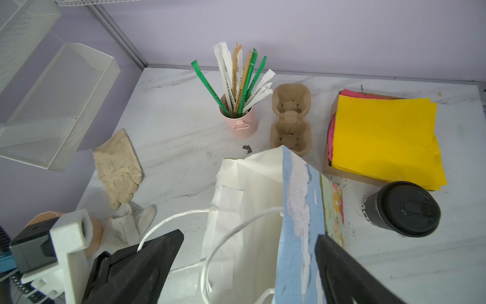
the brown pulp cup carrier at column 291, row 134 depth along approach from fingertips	39.3 cm.
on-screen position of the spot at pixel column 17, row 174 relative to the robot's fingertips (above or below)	Above.
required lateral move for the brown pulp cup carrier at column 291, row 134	Right.
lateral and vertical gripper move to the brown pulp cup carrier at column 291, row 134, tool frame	Right by 15.2 cm, then down by 10.4 cm.
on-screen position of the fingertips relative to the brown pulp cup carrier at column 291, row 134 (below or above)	Below.
